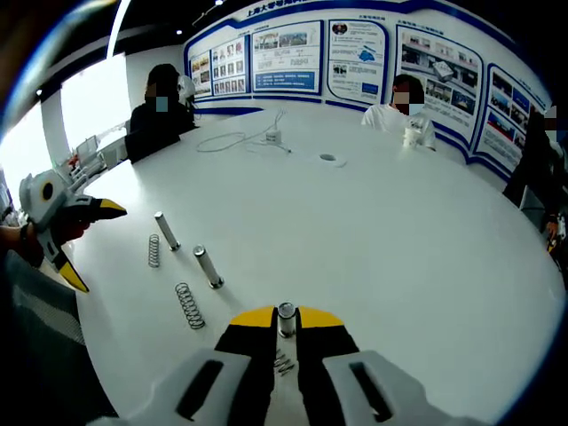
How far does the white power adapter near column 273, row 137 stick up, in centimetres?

The white power adapter near column 273, row 137 stands 3.5 centimetres high.

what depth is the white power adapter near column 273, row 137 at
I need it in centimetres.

The estimated depth of the white power adapter near column 273, row 137 from the camera is 47.7 centimetres.

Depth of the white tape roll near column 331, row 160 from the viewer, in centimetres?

The depth of the white tape roll near column 331, row 160 is 43.0 centimetres.

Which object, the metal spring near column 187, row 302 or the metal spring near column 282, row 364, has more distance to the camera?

In this photo, of the metal spring near column 187, row 302 and the metal spring near column 282, row 364, the more distant one is the metal spring near column 187, row 302.

